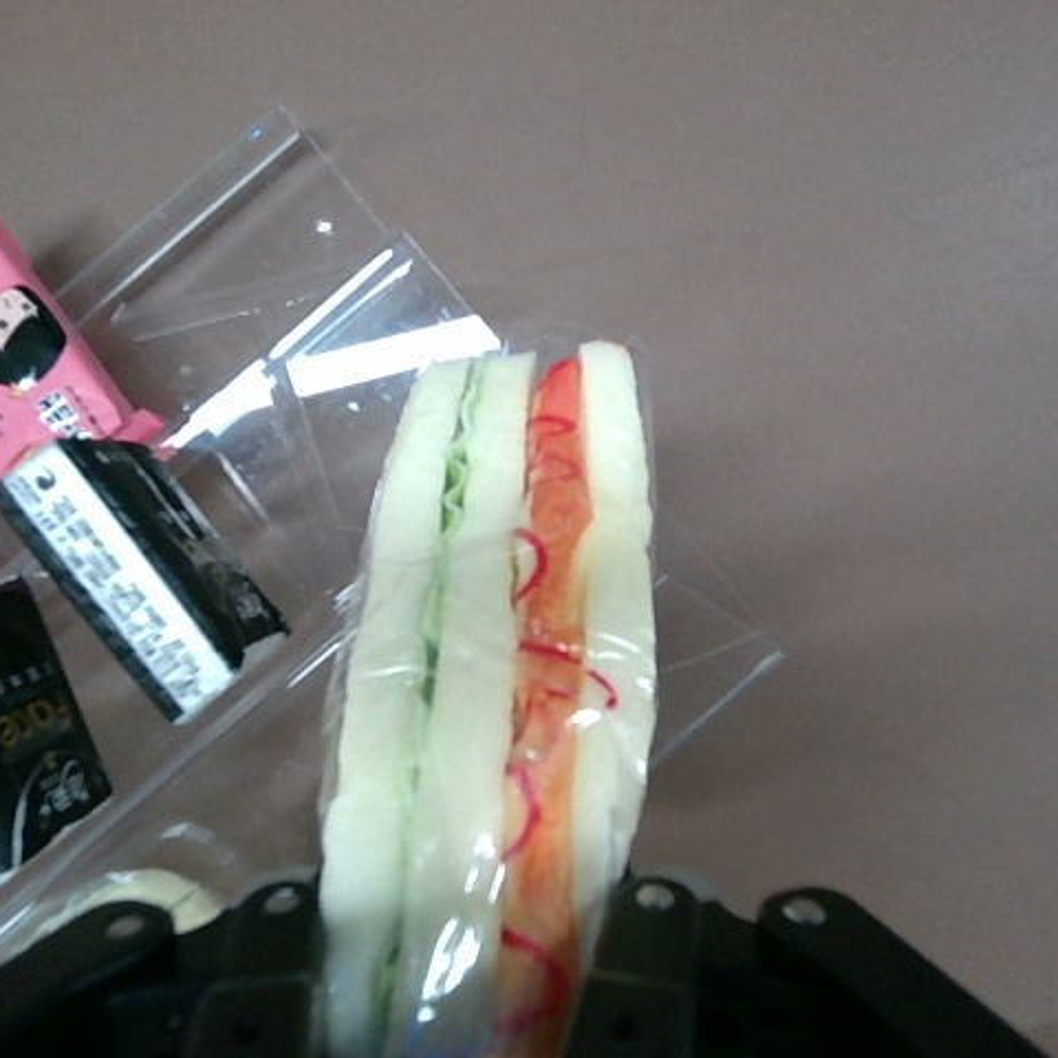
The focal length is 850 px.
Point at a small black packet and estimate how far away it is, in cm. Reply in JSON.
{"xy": [100, 512], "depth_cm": 20.7}
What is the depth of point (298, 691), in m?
0.323
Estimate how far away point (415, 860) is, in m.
0.113
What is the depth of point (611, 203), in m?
0.348
